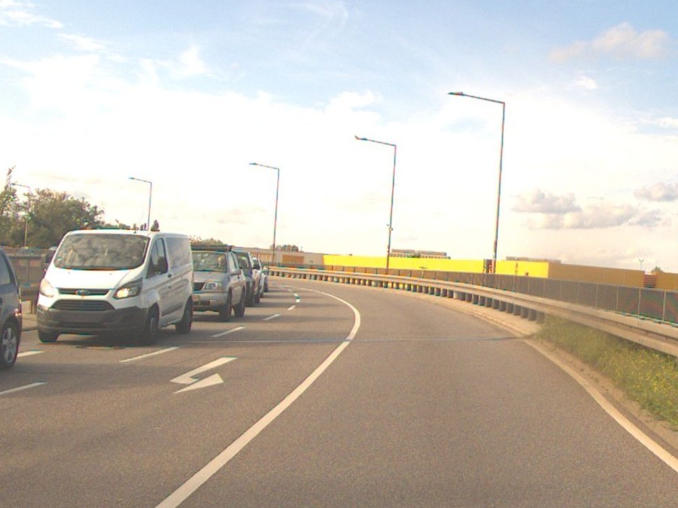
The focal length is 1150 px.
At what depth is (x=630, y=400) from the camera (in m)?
11.3

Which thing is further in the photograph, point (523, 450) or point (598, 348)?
point (598, 348)

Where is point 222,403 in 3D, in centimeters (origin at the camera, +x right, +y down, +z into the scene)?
(-124, 153, 1247)

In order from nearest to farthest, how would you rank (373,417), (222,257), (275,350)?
1. (373,417)
2. (275,350)
3. (222,257)

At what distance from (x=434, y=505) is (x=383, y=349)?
12.9m

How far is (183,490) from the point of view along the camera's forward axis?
7.82 metres

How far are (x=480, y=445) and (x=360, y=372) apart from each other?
643 cm

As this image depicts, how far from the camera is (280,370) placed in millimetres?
16339

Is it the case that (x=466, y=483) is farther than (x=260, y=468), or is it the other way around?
(x=260, y=468)

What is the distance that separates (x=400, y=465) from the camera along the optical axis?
8.78 m

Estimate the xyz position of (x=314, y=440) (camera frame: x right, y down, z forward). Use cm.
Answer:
(-21, 153, 995)

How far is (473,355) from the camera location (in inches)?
751

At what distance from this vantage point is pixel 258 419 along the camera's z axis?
11.3 m

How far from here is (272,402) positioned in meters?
12.6

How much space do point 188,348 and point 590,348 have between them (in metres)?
7.08

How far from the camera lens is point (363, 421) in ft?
36.5

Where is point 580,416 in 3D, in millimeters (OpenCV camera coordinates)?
(2454, 1584, 11493)

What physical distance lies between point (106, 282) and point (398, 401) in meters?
8.59

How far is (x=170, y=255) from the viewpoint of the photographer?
71.5ft

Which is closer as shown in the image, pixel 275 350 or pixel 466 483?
pixel 466 483

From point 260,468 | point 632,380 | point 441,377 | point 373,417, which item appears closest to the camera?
point 260,468

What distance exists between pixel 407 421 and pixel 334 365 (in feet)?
19.2

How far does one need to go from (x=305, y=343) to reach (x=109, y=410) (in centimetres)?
986
